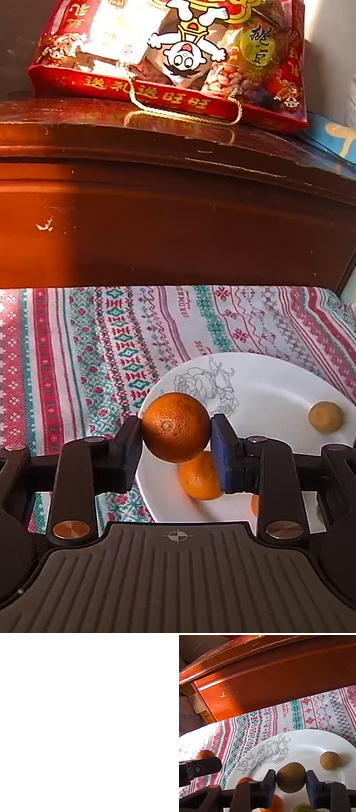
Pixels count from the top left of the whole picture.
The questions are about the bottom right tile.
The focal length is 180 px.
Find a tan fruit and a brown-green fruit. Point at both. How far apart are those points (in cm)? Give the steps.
Tan fruit: at (330, 761), depth ≈ 22.3 cm
Brown-green fruit: at (291, 780), depth ≈ 13.2 cm
Gap in the image plane ≈ 5.0 cm
Depth gap = 22.3 - 13.2 = 9.1 cm
Distance = sqrt(gap in the image plane^2 + depth gap^2) = sqrt(5.0^2 + 9.1^2) = 10.4 cm
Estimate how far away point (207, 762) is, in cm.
18.2
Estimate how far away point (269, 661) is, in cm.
33.7
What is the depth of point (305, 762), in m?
0.264
